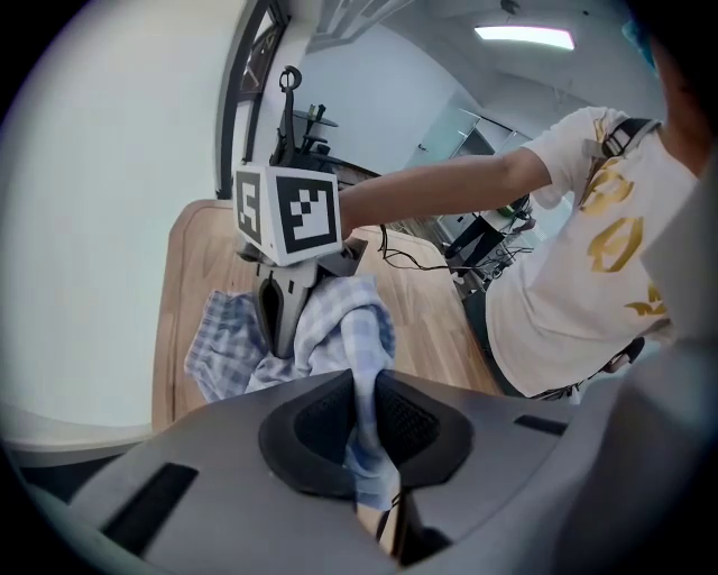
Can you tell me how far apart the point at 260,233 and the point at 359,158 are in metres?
3.49

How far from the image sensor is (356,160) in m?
2.70

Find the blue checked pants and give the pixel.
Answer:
(336,326)

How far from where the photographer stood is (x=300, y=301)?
0.480 feet

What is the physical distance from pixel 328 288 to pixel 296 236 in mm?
49

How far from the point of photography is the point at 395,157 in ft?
9.11

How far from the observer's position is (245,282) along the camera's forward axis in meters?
0.24

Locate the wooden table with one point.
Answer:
[185, 271]

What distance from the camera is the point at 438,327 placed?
38.8 cm

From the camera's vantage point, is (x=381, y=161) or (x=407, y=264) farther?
(x=381, y=161)

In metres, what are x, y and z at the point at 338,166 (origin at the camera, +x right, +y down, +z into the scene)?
(-0.417, -2.248, 2.765)

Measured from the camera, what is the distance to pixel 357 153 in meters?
2.60

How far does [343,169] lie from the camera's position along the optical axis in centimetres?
280.7

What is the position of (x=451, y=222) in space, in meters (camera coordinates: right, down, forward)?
(1.706, -1.203, 2.847)

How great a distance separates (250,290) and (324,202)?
0.668ft

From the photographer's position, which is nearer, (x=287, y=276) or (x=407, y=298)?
(x=287, y=276)

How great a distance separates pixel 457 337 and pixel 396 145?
138.54 inches

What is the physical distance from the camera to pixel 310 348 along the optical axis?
14.1 centimetres

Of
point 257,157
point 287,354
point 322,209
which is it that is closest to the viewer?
point 322,209
